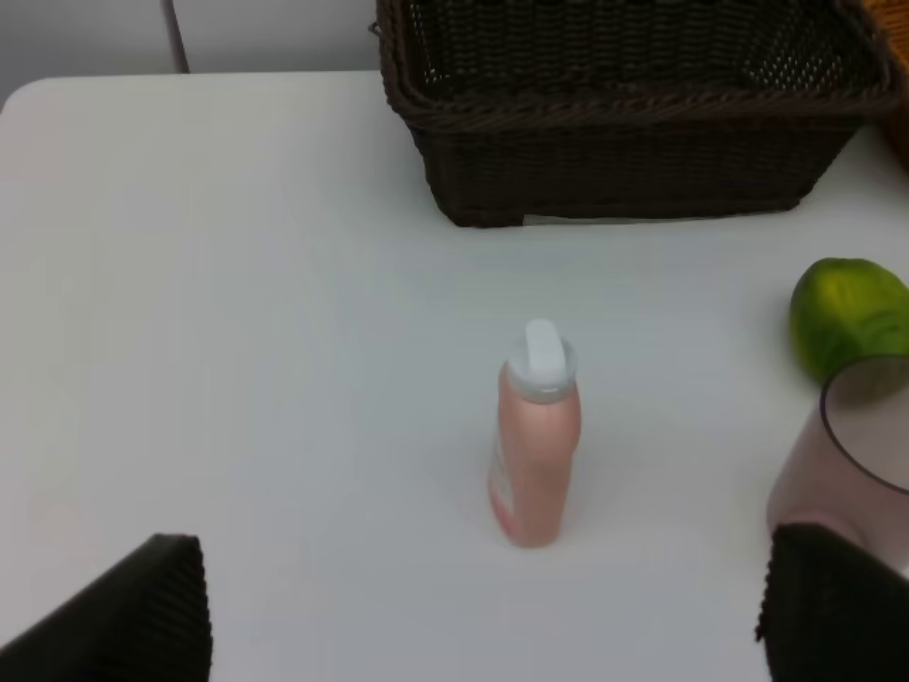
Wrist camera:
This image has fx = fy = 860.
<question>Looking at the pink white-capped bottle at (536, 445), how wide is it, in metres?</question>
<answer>0.034 m</answer>
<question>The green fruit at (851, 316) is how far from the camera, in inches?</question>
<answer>17.1 in</answer>
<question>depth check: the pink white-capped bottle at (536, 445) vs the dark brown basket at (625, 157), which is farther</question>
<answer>the dark brown basket</answer>
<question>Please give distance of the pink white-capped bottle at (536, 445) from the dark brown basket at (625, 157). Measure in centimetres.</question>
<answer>21.4 cm</answer>
